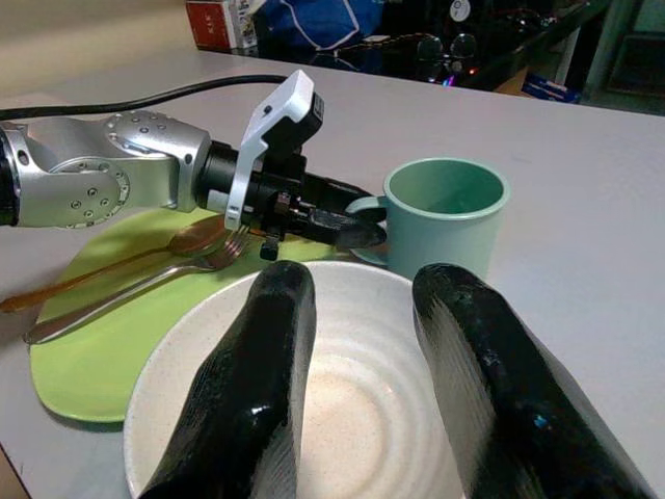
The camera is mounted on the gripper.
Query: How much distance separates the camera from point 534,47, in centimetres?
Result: 89.8
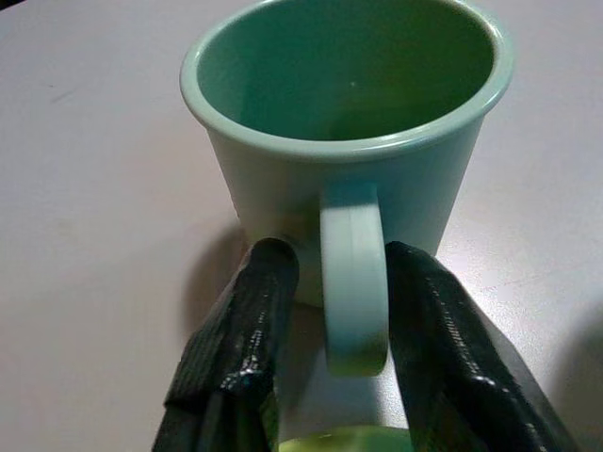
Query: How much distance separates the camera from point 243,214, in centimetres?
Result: 11.4
